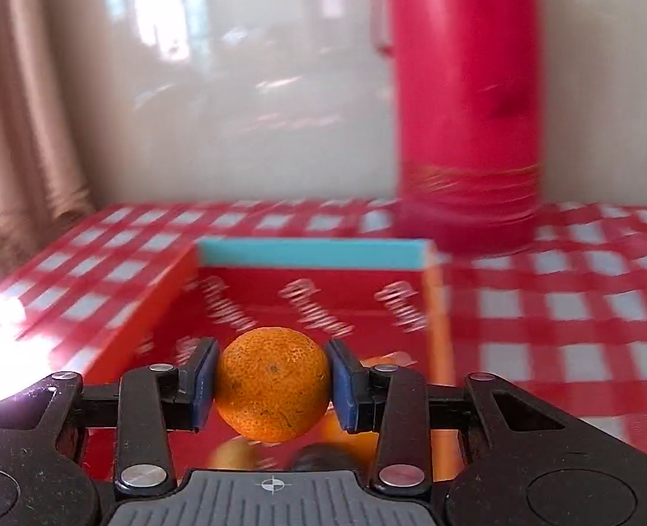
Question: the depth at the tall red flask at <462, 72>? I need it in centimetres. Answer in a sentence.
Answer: The estimated depth of the tall red flask at <462, 72> from the camera is 30.2 cm.

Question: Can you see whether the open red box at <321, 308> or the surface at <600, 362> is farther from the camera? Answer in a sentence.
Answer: Of the open red box at <321, 308> and the surface at <600, 362>, the camera is farther from the open red box at <321, 308>.

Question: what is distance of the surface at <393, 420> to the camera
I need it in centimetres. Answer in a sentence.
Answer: In this image, the depth of the surface at <393, 420> is roughly 8.1 cm.

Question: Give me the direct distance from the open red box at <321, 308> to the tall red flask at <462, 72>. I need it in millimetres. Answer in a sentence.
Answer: The distance from the open red box at <321, 308> to the tall red flask at <462, 72> is 207 mm.

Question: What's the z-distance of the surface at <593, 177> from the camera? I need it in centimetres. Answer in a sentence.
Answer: The distance between the lens and the surface at <593, 177> is 44.4 cm.

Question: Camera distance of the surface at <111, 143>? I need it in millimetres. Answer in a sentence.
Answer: The estimated depth of the surface at <111, 143> from the camera is 569 mm.

